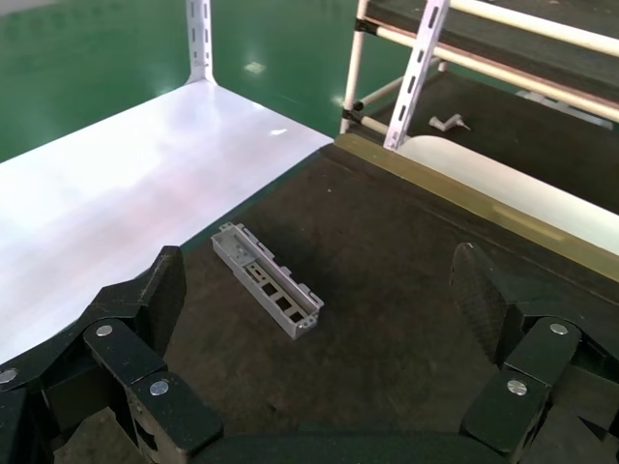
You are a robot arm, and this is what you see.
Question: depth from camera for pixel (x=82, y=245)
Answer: Depth: 518 mm.

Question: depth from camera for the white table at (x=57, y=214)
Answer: Depth: 544 mm.

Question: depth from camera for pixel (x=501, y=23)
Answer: Depth: 995 mm.

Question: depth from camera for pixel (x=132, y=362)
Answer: Depth: 92 mm.

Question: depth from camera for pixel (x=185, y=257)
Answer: Depth: 405 mm.

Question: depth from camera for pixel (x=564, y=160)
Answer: Depth: 1386 mm.

